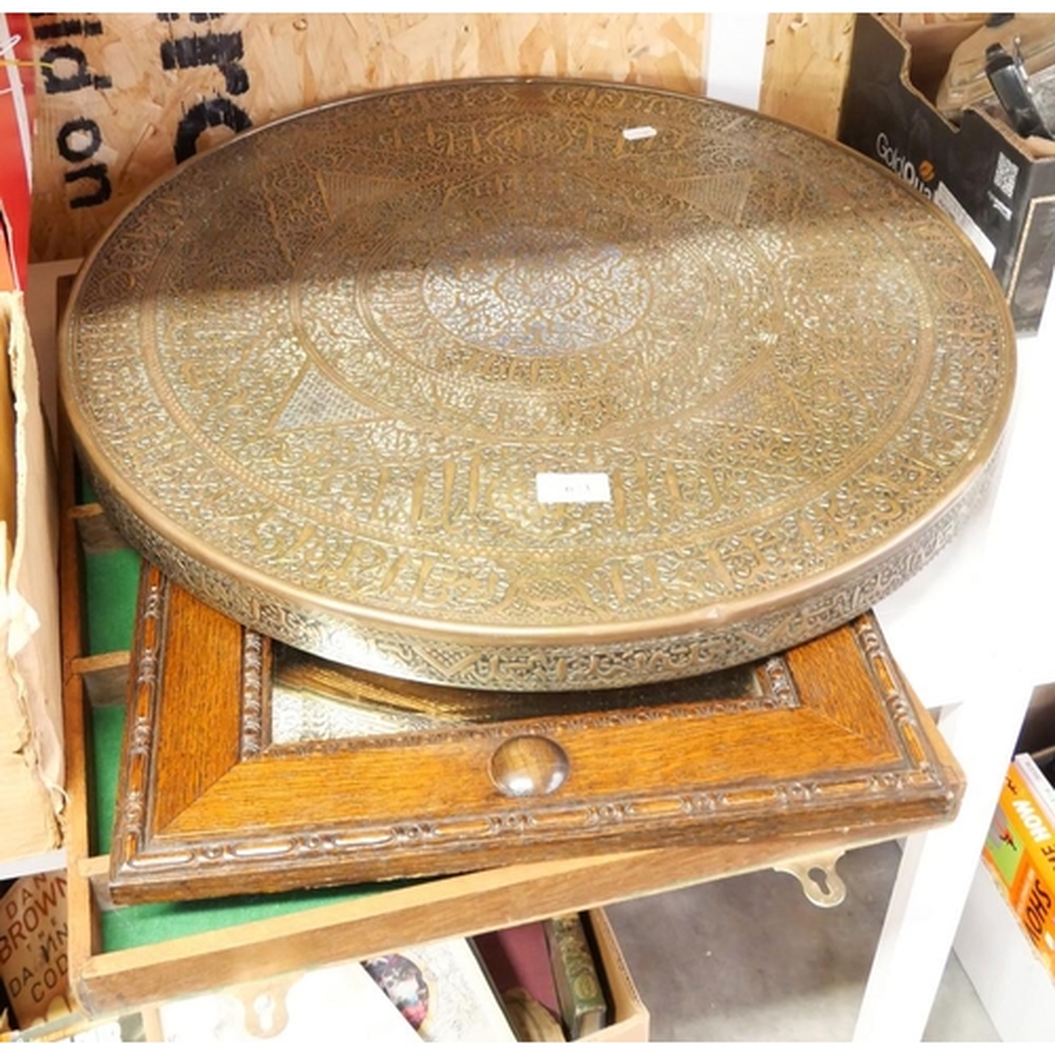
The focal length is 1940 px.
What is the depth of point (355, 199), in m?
1.392
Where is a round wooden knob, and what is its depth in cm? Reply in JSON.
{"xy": [528, 766], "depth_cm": 112.1}
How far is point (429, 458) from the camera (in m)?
1.198
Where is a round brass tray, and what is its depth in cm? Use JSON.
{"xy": [534, 385], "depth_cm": 124.9}
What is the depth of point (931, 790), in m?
1.121
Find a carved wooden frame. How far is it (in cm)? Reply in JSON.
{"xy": [452, 794], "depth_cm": 111.3}
